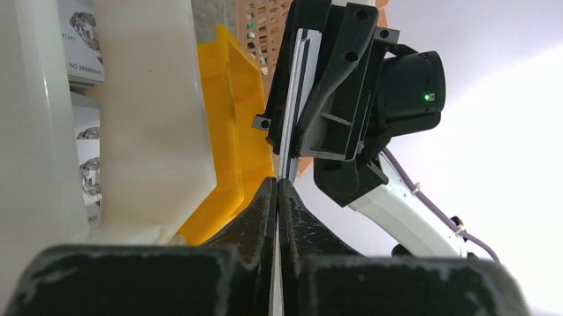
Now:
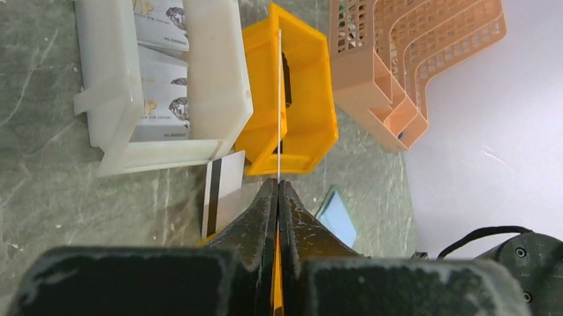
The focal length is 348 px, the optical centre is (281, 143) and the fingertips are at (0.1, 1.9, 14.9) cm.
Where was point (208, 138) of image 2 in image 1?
[139, 223]
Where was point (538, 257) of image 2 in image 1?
out of view
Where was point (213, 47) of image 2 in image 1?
[152, 84]
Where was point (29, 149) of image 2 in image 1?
out of view
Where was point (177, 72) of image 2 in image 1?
[86, 119]
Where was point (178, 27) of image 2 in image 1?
[88, 46]
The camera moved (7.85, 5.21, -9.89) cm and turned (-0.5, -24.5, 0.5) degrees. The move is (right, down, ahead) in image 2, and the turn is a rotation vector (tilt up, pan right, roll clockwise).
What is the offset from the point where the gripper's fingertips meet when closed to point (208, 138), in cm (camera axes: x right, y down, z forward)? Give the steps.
Same point in image 1: (139, 223)
Lens distortion: small
Corrected for the turn = (139, 223) rotated by (0.5, 24.5, -0.5) degrees = (296, 215)
Parallax in x = 296 - 208 = 88 px
Pixels from centre = 296 - 281 = 15 px
Depth = (focal length · move right - pixels from centre · move ahead) / parallax = (348 · 7.85 - 15 · (-9.89)) / 88 = (2731.8 - (-148.35)) / 88 = 2880.15 / 88 = 32.7 cm
Right of the camera = (x - centre x) · depth / focal length = (208 - 281) · 32.7 / 348 = -6.9 cm
Down from the camera = (y - centre y) · depth / focal length = (138 - 143) · 32.7 / 348 = -0.5 cm
Offset = (right, down, depth) - fingertips = (-6.9, -0.5, 32.7) - (0.1, 1.9, 14.9) = (-7.0, -2.4, 17.8) cm
Between the fingers? no
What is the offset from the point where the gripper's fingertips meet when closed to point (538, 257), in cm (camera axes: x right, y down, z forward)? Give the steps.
Same point in image 1: out of view, so can't triangulate
Depth by eye ≈ 22.0 cm
Right of the camera ≈ 16.5 cm
Down from the camera ≈ 7.3 cm
Offset = (right, down, depth) - fingertips = (16.5, 7.3, 22.0) - (0.1, 1.9, 14.9) = (16.4, 5.4, 7.1) cm
Between the fingers? no
